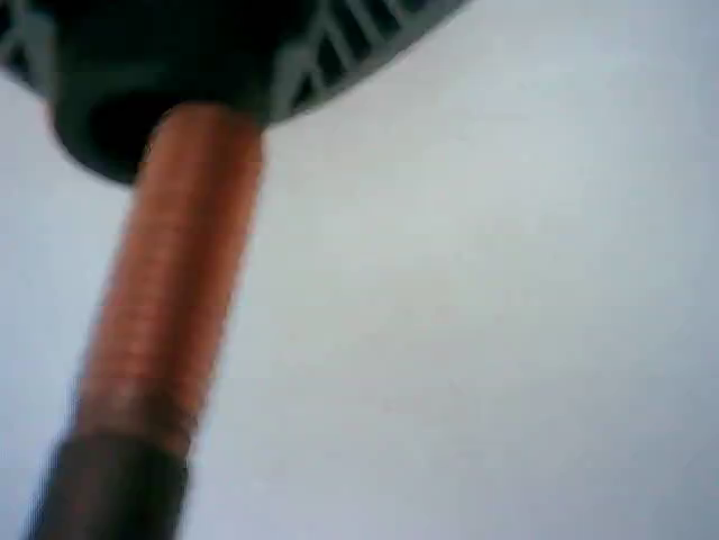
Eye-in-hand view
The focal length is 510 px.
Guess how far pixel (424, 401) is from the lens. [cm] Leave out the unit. 24.1
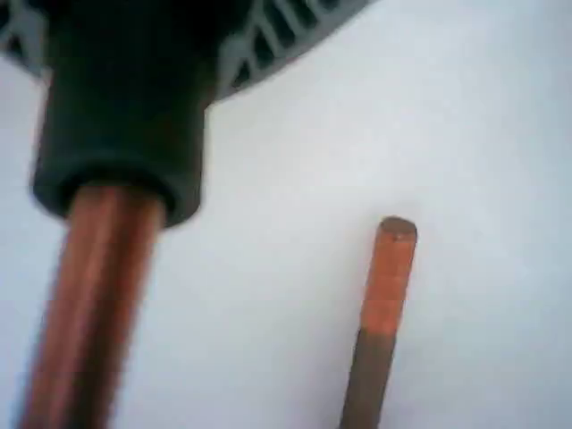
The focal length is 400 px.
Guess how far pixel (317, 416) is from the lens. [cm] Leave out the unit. 19.1
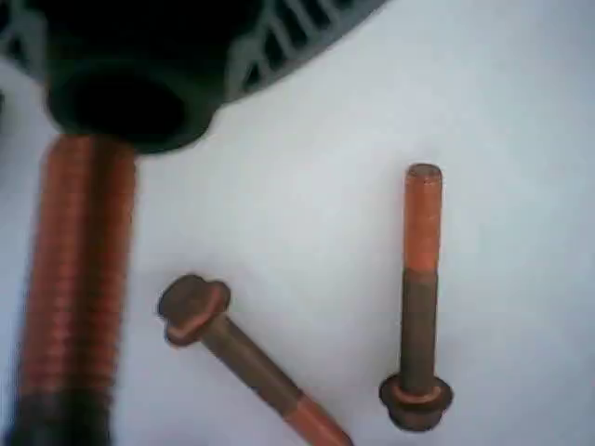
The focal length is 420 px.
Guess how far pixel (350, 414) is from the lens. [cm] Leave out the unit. 20.3
